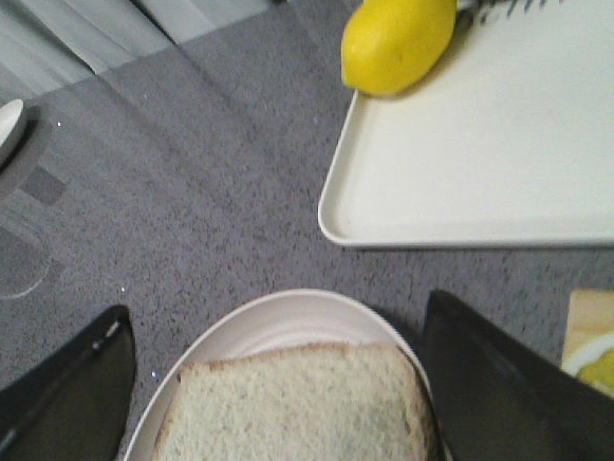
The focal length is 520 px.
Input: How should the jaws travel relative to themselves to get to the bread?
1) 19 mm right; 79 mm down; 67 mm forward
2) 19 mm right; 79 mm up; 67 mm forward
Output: 1
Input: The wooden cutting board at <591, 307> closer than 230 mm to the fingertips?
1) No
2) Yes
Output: 2
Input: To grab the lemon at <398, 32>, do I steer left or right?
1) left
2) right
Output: 2
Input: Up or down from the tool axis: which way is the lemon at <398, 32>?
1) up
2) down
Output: 1
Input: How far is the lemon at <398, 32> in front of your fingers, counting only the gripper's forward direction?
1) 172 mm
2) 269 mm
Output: 2
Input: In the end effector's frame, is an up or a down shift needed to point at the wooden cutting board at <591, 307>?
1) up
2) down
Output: 2
